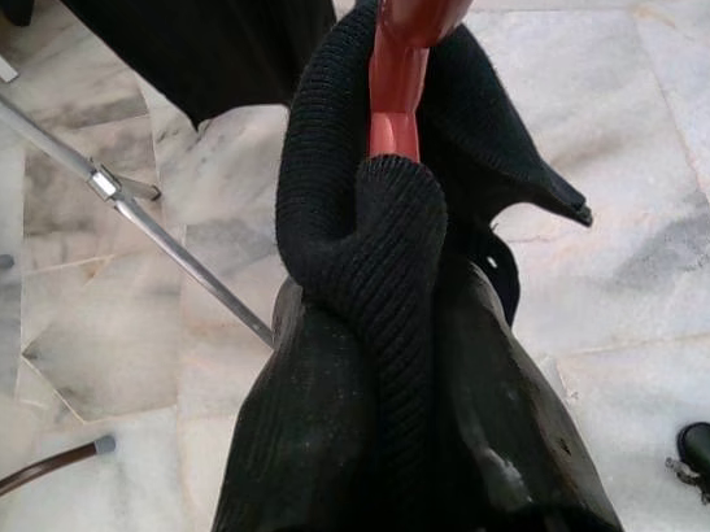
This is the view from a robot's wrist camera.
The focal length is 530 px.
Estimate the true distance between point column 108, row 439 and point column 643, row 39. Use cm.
116.4 cm
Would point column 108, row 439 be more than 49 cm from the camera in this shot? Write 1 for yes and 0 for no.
1
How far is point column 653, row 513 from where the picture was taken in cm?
67.3 cm
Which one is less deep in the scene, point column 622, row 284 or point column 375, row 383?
point column 375, row 383
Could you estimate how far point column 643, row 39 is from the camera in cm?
95.6 cm
